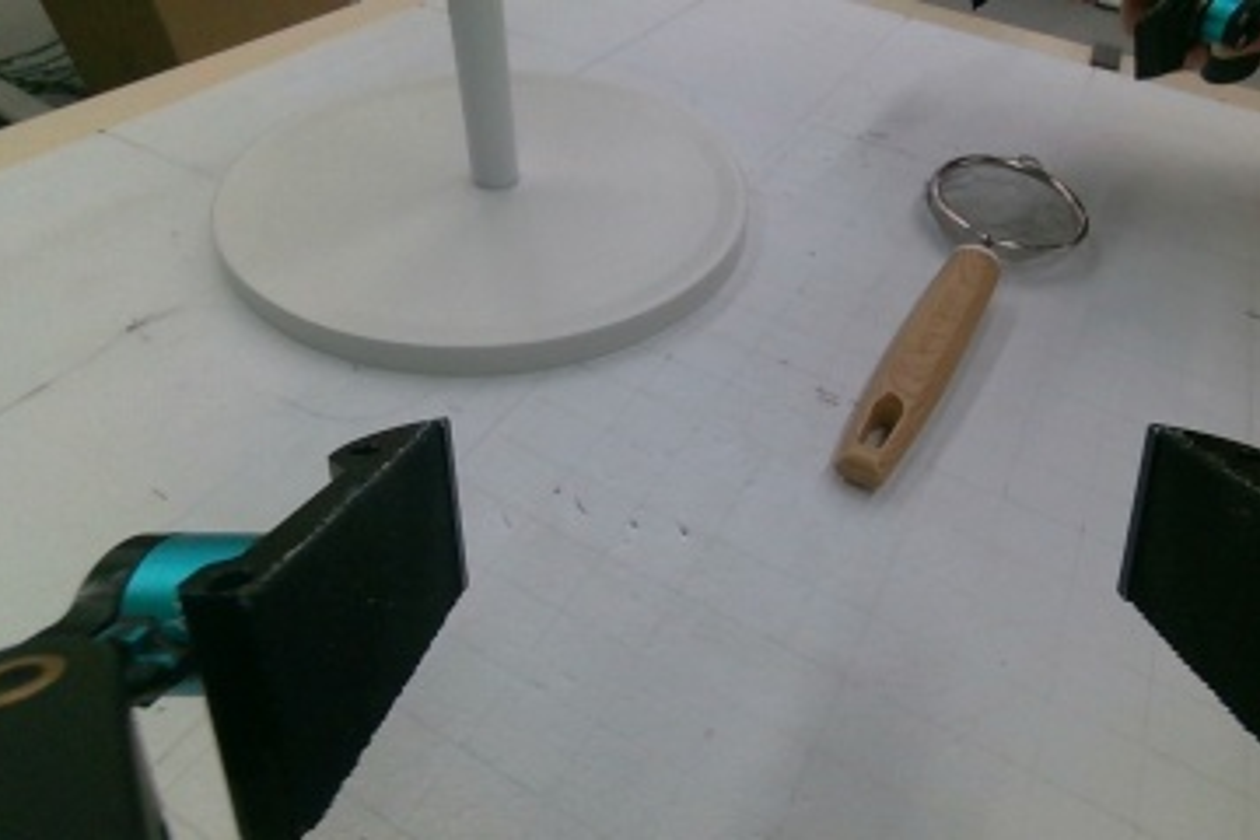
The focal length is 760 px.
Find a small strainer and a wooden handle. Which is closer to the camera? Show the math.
Small strainer: at (1009, 211), depth ≈ 35.9 cm
Wooden handle: at (911, 376), depth ≈ 24.8 cm
Compare the depths: 24.8 < 35.9
Closer to the camera: wooden handle
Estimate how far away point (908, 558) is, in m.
0.22
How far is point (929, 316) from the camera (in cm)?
26.7
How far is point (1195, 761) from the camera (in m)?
0.19
